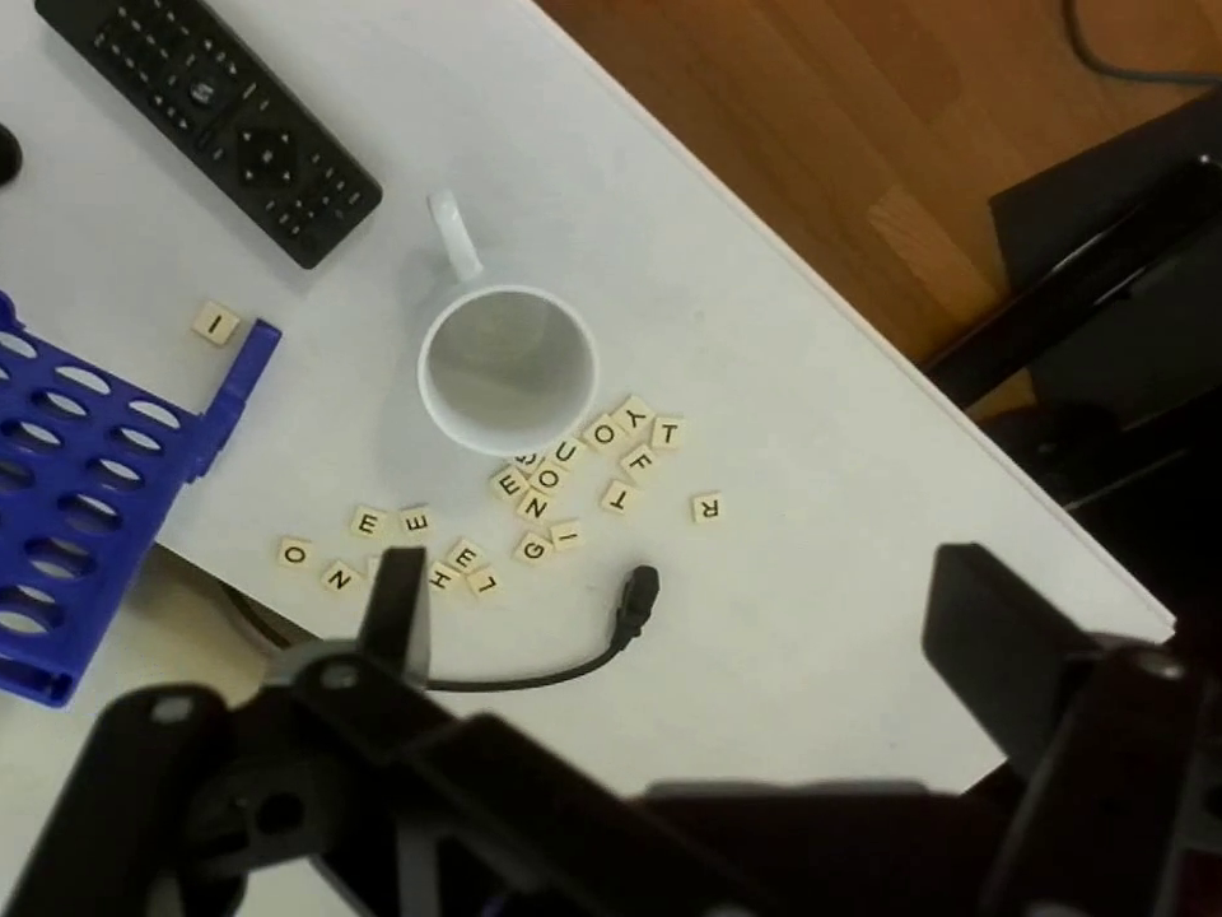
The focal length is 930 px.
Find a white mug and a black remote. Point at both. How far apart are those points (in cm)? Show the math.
White mug: pixel (505, 354), depth: about 50.5 cm
Black remote: pixel (161, 46), depth: about 41.4 cm
Difference in the image plane: about 19.8 cm
Depth difference = 50.5 - 41.4 = 9.1 cm
Distance = sqrt(difference in the image plane^2 + depth difference^2) = sqrt(19.8^2 + 9.1^2) = 21.8 cm
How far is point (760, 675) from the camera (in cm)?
62.9
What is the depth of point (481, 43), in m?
0.443
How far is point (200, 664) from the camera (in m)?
0.584
